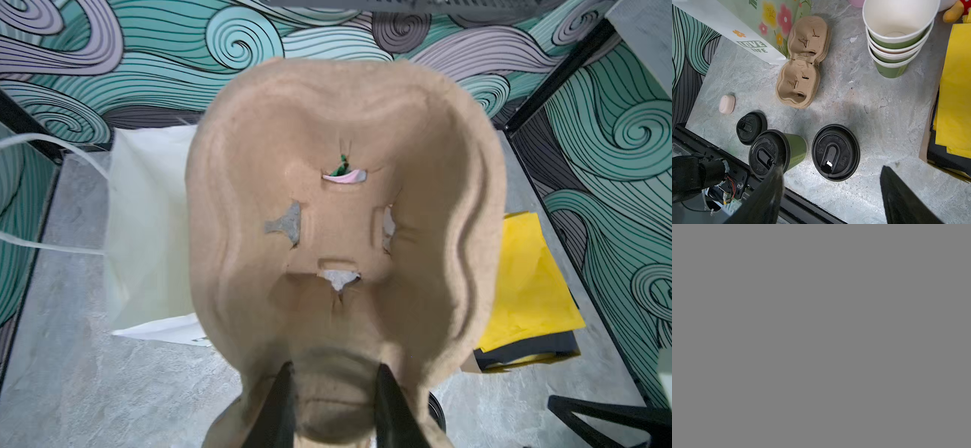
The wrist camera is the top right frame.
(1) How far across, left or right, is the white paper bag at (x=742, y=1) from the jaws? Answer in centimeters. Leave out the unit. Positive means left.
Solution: +15.1
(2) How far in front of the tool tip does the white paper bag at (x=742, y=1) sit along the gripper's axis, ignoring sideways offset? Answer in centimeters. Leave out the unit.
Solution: 23.6
